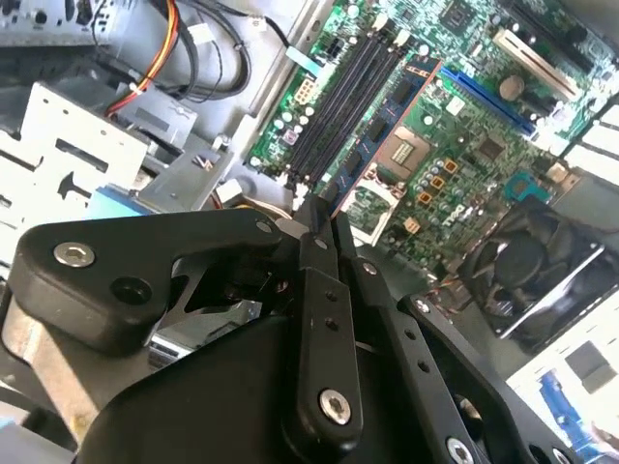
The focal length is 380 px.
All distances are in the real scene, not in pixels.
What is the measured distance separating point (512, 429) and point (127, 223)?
0.093 meters

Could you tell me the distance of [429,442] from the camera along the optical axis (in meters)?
0.064

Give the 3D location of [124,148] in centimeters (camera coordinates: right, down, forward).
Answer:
(-10.0, -4.5, 20.6)

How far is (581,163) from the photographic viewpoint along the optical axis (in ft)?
1.082

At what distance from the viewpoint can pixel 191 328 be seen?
0.288m

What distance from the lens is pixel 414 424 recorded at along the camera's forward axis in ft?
0.223

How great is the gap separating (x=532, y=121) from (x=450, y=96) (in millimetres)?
77

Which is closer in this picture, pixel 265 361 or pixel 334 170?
pixel 265 361

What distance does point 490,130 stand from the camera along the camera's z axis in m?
0.345

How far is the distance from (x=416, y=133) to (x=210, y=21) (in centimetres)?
20.0

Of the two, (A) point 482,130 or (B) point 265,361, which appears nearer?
(B) point 265,361

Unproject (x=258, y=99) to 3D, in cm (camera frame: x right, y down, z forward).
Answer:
(-4.5, -12.0, 34.6)

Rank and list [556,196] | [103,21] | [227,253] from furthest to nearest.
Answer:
1. [556,196]
2. [103,21]
3. [227,253]

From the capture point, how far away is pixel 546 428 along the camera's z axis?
0.276ft

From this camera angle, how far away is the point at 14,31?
0.219 meters

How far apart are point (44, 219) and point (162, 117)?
4.61 inches

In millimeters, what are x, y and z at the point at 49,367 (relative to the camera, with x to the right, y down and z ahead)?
(-44, 23, 64)

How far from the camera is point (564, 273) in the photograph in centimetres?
25.4

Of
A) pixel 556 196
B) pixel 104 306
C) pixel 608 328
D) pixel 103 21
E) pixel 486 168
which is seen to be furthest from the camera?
pixel 486 168

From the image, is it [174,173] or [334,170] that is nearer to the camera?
[174,173]

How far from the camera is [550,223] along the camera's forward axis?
28.5cm

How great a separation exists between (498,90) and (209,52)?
252 mm

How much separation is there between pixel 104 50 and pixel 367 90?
0.216 m
